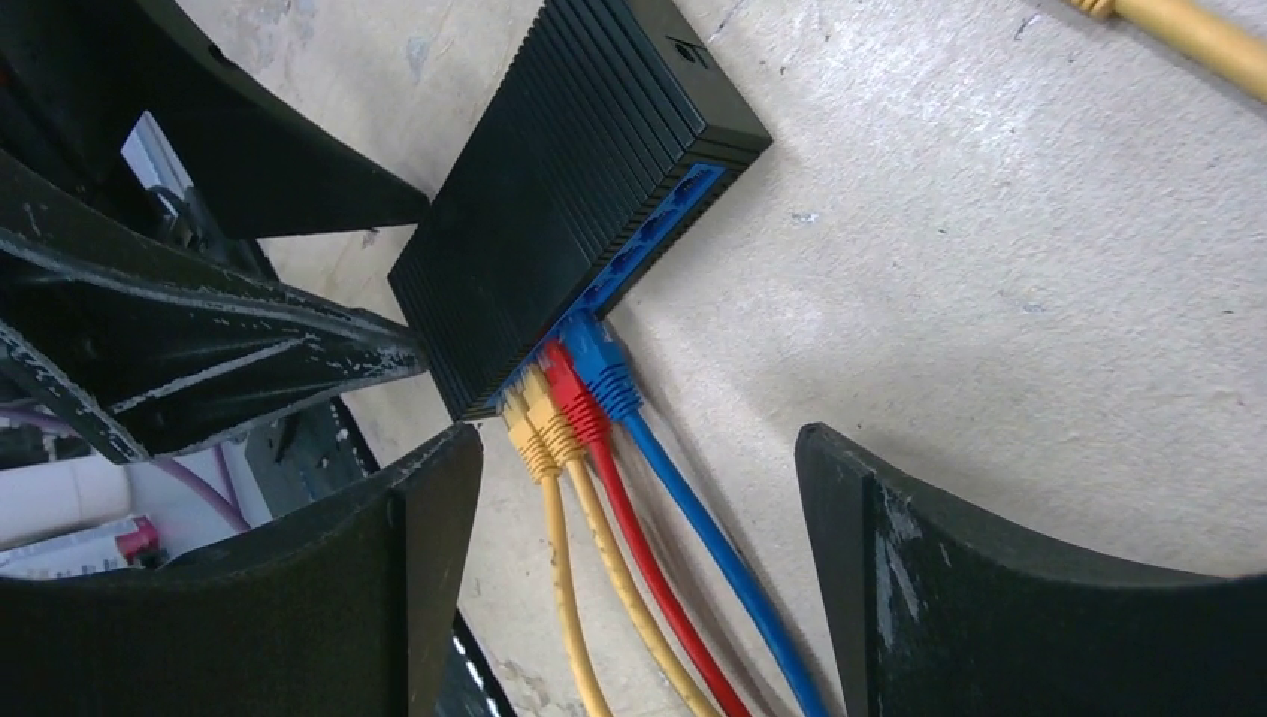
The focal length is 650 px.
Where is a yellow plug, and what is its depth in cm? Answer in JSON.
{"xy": [543, 469], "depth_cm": 21.5}
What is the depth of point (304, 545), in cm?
7.7
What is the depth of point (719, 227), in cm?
17.9
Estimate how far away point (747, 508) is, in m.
0.185
